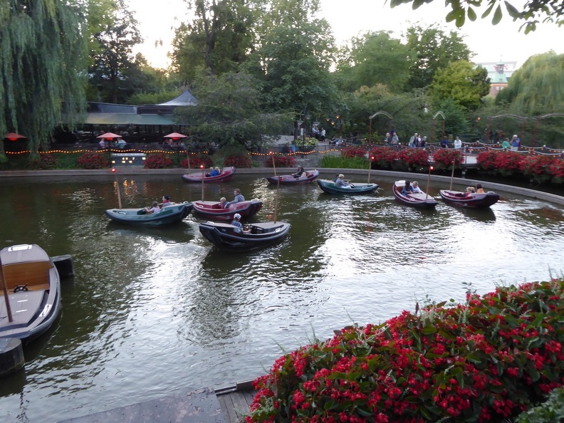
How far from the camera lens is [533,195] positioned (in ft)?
84.0

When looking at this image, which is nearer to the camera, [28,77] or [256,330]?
[256,330]

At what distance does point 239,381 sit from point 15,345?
15.0 feet

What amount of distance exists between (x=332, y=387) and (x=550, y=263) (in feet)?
43.4

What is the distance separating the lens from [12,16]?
2620 centimetres

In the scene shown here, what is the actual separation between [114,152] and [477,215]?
84.4ft

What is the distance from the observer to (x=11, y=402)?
841 cm

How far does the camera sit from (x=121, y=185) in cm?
2909

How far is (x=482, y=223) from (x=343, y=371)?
17.4 meters

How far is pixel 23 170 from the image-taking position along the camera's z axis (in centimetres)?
3116

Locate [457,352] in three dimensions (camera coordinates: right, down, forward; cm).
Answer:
(195, 157, 518)

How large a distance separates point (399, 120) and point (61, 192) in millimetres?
26591

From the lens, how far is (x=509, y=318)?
548 centimetres

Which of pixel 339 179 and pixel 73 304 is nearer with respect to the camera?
pixel 73 304

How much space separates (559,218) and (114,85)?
44.0 m

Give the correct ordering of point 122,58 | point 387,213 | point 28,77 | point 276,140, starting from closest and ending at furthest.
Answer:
point 387,213 < point 28,77 < point 276,140 < point 122,58

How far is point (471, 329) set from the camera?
5434mm

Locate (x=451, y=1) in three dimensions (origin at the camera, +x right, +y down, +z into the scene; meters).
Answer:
(1.86, -2.31, 5.13)

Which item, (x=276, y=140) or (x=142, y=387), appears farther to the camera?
(x=276, y=140)

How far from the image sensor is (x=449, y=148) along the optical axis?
32000 millimetres

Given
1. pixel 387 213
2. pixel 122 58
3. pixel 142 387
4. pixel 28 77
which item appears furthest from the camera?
pixel 122 58

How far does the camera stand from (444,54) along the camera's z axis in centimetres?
5706

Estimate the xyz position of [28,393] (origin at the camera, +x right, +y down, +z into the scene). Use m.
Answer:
(-4.70, 3.38, 8.68)
